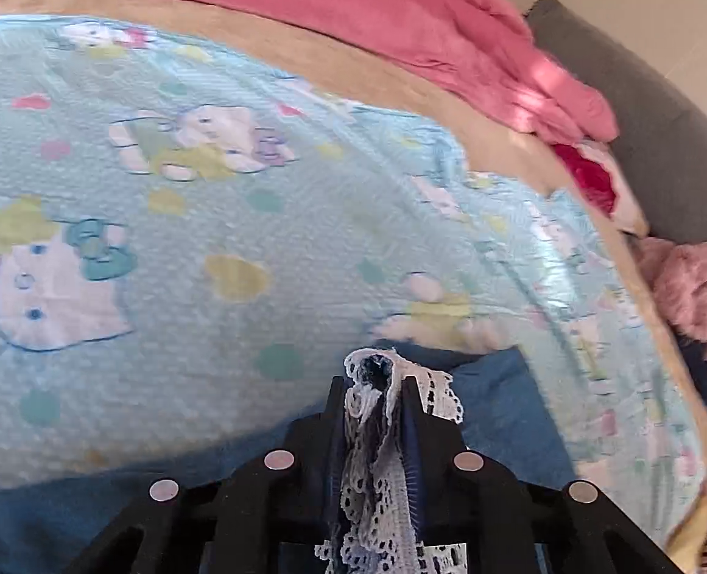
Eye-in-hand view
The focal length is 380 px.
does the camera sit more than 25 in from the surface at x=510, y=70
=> yes
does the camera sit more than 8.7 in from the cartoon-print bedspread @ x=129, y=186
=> no
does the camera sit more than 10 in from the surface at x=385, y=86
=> yes
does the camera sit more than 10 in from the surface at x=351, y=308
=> no
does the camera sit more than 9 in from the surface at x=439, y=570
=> no
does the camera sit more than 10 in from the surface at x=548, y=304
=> yes
